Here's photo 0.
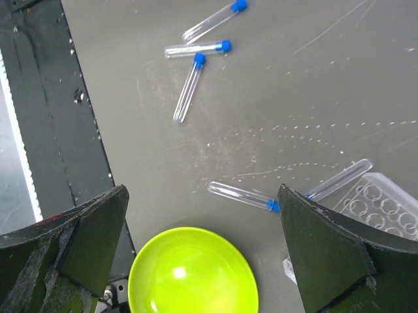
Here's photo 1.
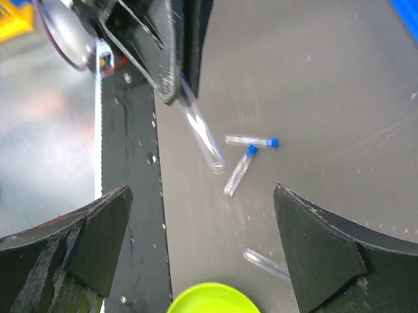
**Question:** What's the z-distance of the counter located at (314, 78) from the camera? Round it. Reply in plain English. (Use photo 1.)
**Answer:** Its depth is about 42 cm.

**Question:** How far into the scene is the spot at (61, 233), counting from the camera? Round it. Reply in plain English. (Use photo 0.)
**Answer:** Its depth is about 8 cm.

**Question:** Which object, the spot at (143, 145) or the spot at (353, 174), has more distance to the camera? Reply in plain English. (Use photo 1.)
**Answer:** The farther one is the spot at (143, 145).

